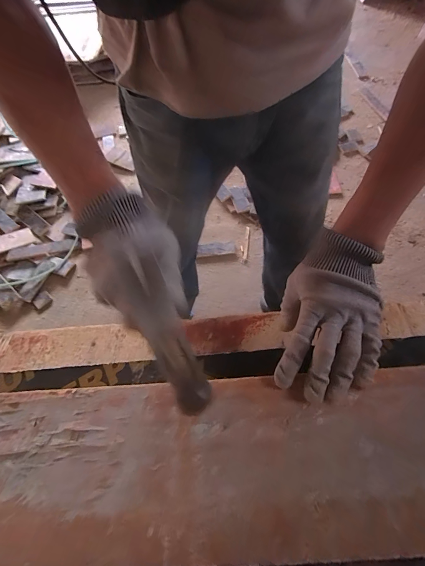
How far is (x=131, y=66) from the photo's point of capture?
0.358 m

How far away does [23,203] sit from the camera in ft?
5.016

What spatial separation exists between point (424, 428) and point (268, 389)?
0.512ft

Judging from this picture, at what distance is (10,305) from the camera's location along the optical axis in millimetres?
1261

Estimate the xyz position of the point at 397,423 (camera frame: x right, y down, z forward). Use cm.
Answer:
(18.6, 13.9, 30.3)

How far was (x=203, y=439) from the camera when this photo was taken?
0.316 meters

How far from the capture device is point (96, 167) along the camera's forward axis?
0.295 metres

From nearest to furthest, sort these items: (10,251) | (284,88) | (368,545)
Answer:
1. (368,545)
2. (284,88)
3. (10,251)

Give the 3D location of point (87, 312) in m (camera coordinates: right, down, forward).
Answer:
(-0.499, 0.111, 1.236)

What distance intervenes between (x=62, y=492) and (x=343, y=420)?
0.280 metres

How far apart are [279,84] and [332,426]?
15.97 inches

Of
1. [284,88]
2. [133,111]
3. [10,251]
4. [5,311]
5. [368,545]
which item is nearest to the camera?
[368,545]

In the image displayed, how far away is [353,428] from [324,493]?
0.210 ft

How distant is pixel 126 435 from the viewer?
323 mm

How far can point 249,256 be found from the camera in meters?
1.255

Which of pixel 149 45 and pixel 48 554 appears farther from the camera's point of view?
pixel 149 45

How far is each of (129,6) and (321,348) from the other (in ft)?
1.411

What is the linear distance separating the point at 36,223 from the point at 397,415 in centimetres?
161.3

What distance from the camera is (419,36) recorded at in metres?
1.840

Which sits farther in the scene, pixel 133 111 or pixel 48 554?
pixel 133 111

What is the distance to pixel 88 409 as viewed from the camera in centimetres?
33.7

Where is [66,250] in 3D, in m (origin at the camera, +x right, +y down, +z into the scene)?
(-0.665, -0.154, 1.389)

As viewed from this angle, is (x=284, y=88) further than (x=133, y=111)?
No
